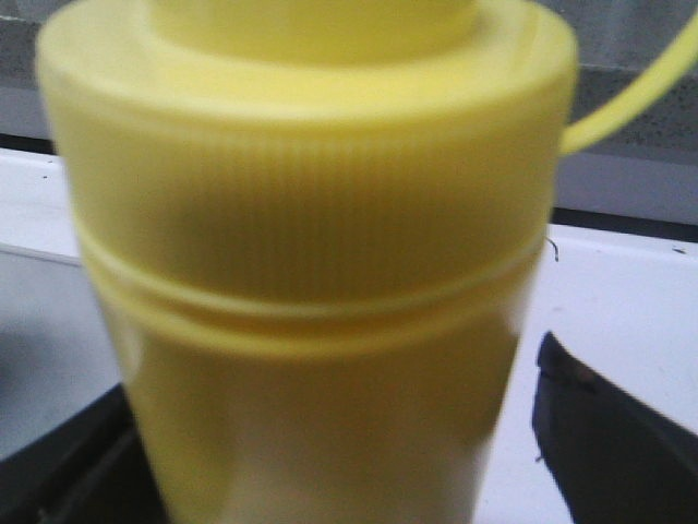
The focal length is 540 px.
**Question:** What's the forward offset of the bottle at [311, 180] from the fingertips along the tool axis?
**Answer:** About 0.027 meters.

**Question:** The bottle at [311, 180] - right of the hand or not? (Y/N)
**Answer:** N.

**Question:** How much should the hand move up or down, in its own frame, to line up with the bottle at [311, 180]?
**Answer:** Up 0.041 meters.

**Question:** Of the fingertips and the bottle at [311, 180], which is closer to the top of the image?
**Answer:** The bottle at [311, 180].

